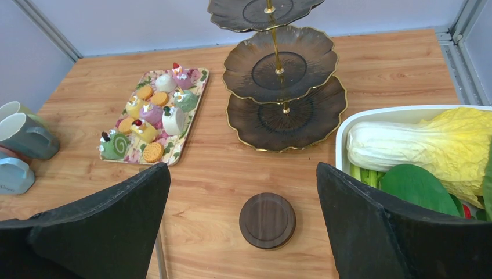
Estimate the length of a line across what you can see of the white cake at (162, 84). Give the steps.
Physical size ≈ 4.9 cm
Edge pixels: (156, 87), (174, 80)
Size in the image = √((174 - 156)² + (87 - 80)²) = 19 px
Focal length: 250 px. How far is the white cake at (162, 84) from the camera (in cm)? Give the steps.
Distance from the camera = focal length × physical size / size in the image = 250 × 4.9 / 19 = 64.5 cm
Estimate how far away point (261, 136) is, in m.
0.50
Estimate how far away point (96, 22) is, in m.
0.79
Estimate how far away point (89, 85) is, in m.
0.79
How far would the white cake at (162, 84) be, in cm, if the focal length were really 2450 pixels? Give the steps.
Distance from the camera = focal length × physical size / size in the image = 2450 × 4.9 / 19 = 631.8 cm
